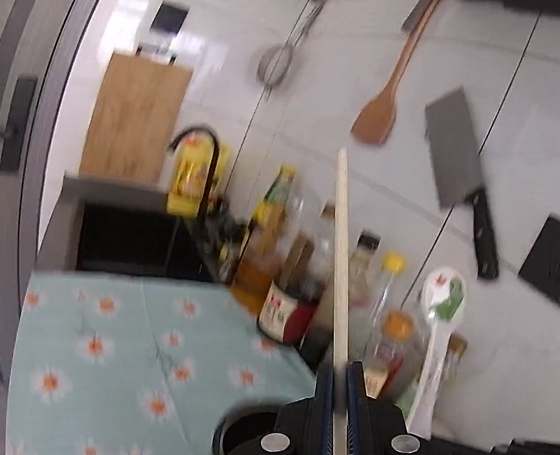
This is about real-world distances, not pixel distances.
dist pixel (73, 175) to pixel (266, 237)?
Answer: around 690 millimeters
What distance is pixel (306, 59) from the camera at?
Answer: around 911 millimeters
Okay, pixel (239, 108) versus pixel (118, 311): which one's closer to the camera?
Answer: pixel (118, 311)
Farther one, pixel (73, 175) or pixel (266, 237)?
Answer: pixel (73, 175)
